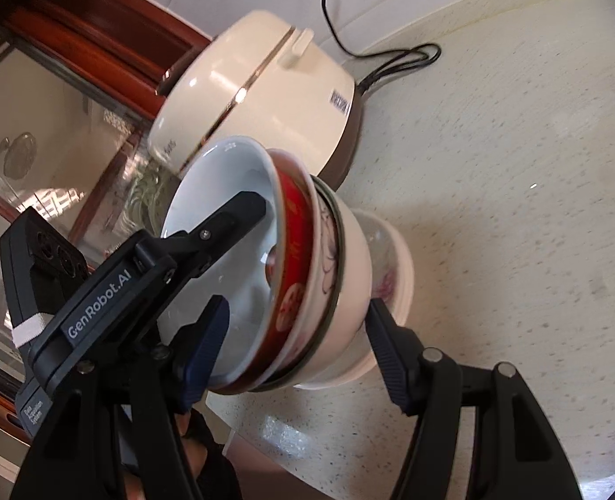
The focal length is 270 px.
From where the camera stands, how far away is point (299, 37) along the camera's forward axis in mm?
217

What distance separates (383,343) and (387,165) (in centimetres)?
22.2

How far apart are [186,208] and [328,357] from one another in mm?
111

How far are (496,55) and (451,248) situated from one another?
25.3 cm

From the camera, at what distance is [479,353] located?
5.27 inches

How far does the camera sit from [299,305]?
92 millimetres

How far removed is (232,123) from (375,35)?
0.311 meters

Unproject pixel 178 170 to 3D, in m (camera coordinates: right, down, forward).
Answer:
(-0.137, -0.083, 0.257)

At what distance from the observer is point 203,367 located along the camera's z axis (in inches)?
3.25

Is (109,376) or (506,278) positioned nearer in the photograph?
(109,376)

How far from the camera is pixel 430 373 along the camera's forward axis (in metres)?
0.071

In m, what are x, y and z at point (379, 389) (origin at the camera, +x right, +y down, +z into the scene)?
(0.053, 0.102, 0.172)

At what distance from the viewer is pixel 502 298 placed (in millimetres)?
137

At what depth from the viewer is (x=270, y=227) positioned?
0.494 ft

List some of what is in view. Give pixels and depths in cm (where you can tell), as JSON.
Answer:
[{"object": "speckled counter", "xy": [513, 222], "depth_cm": 14.8}, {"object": "outer white bowl", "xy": [351, 265], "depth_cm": 10.7}, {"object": "wood-framed glass door", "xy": [29, 133]}]

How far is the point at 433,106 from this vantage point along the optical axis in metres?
0.248

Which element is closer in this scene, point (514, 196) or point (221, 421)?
point (514, 196)

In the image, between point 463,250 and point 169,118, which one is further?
point 169,118
